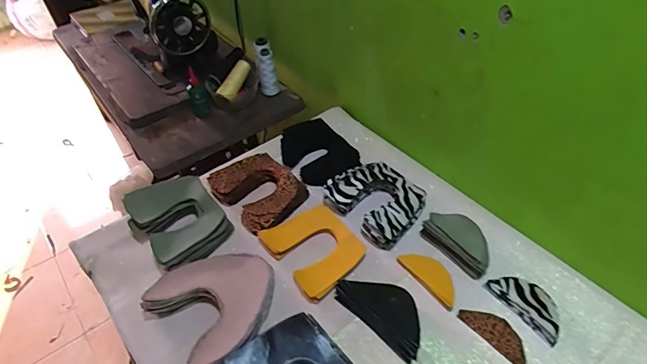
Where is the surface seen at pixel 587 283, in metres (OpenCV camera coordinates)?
(0.418, 0.161, 0.678)

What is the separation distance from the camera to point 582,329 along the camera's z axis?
2.004 feet

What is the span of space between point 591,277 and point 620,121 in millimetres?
265

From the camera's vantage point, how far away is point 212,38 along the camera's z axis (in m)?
1.094

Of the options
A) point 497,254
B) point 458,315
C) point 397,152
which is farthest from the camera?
point 397,152

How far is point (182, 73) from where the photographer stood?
1.139 meters

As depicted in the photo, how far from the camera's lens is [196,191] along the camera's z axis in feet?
2.508

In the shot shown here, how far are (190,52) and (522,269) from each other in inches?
35.31

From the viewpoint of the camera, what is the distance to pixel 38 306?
1.571 meters

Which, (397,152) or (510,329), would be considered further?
(397,152)

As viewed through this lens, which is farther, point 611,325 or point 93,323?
point 93,323

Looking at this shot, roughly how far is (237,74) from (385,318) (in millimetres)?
684

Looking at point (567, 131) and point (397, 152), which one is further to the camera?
point (397, 152)

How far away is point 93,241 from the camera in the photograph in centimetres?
76.2

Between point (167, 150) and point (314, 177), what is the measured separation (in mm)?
379

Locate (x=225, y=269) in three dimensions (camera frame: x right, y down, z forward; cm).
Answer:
(-15.1, 13.5, 65.8)

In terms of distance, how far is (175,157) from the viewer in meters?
0.954

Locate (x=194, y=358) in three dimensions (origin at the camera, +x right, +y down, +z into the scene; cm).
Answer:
(-16.8, 23.0, 55.8)

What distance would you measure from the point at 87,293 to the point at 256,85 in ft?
3.533

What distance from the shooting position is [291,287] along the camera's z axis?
678 mm

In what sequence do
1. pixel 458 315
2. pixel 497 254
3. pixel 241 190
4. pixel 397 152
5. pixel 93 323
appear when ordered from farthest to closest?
pixel 93 323 > pixel 397 152 > pixel 241 190 > pixel 497 254 > pixel 458 315

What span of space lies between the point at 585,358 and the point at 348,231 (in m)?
0.380

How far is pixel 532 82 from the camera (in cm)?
60.9
